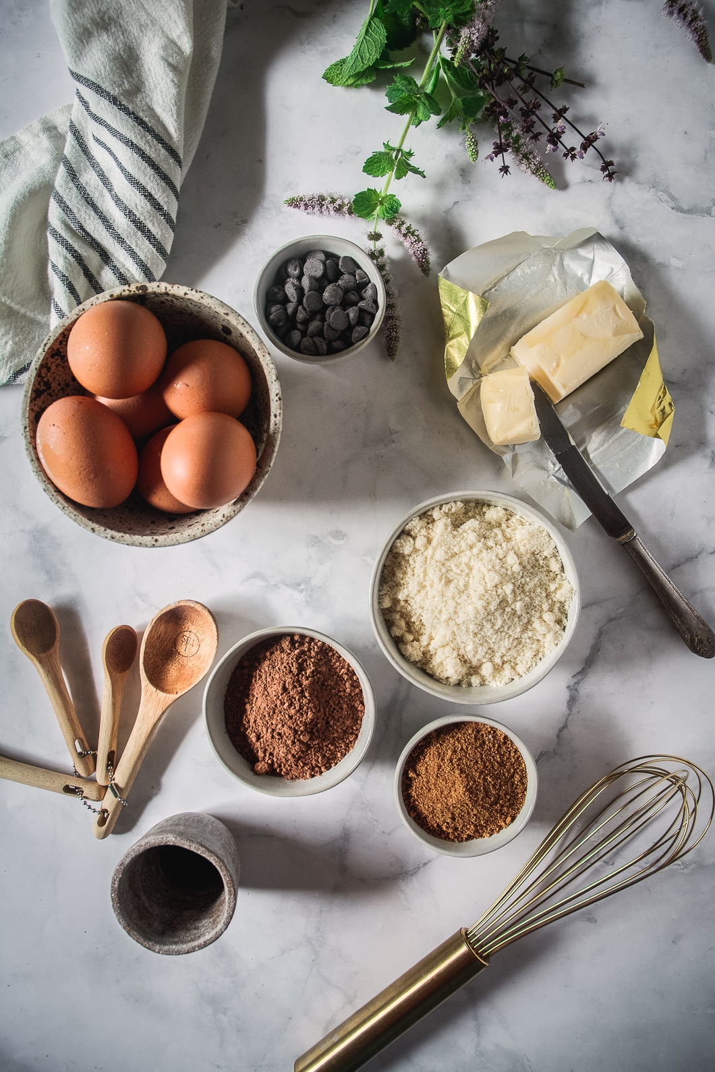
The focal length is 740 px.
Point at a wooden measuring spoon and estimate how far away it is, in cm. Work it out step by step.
Position in the image: (161, 687)
Edge pixels: (99, 835), (197, 603)
Size in the image = sqrt((197 - 99)^2 + (835 - 603)^2) = 252 px
Real size: about 14.3 cm
Depth = focal length * real size / size in the image = 740 * 14.3 / 252 = 42.0 cm
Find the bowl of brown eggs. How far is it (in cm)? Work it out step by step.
Position in the image: (151, 415)
Edge pixels: (110, 539), (194, 290)
Size in the image = sqrt((194 - 110)^2 + (539 - 290)^2) = 263 px
Real size: about 12.2 cm
Depth = focal length * real size / size in the image = 740 * 12.2 / 263 = 34.3 cm
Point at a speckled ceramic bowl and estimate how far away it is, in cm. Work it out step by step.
Position in the image: (179, 330)
Edge pixels: (106, 538), (209, 294)
Size in the image = sqrt((209 - 106)^2 + (538 - 294)^2) = 265 px
Real size: about 12.5 cm
Depth = focal length * real size / size in the image = 740 * 12.5 / 265 = 34.9 cm
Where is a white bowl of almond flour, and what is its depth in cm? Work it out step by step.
Position in the image: (474, 596)
Edge pixels: (454, 701), (493, 493)
Size in the image = sqrt((493 - 454)^2 + (701 - 493)^2) = 212 px
Real size: about 11.1 cm
Depth = focal length * real size / size in the image = 740 * 11.1 / 212 = 38.7 cm
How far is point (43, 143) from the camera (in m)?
0.410
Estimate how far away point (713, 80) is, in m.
0.424
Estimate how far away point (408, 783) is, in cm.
40.1
